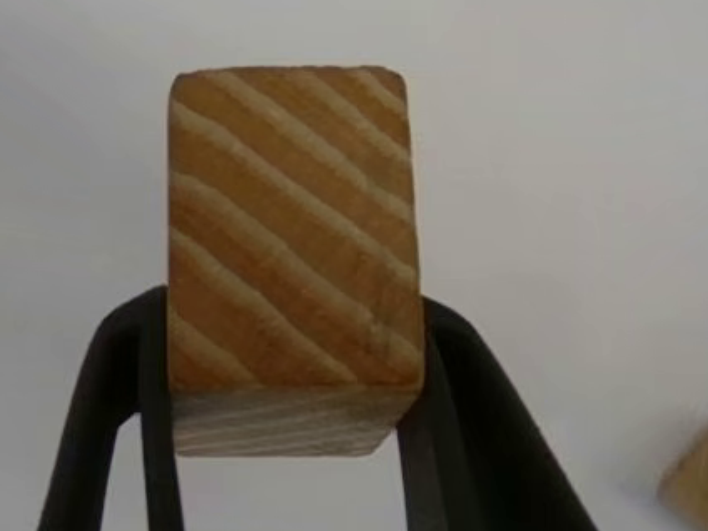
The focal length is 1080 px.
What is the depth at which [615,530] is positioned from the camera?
35.9 cm

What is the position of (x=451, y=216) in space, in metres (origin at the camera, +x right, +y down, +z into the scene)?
(0.026, -0.013, 0.311)

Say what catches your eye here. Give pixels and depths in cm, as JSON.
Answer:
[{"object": "plain solid light-wood block", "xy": [291, 242], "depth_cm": 10.9}]

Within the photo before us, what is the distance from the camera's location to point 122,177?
28.4 cm

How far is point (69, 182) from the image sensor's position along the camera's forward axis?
0.281 meters

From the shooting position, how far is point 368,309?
0.107 metres

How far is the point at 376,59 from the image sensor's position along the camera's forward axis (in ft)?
0.961

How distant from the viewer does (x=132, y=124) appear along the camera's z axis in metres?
0.281

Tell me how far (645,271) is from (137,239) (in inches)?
5.89

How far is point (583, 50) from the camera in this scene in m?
0.307

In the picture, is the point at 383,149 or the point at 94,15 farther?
the point at 94,15

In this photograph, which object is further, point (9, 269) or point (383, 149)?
point (9, 269)

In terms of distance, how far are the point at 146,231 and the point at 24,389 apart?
57 millimetres

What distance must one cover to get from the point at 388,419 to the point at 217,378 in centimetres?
2.1

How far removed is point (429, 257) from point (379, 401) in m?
0.206

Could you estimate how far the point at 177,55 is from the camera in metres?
0.279

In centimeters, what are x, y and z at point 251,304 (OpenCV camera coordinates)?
(-1.0, 0.4, 10.6)
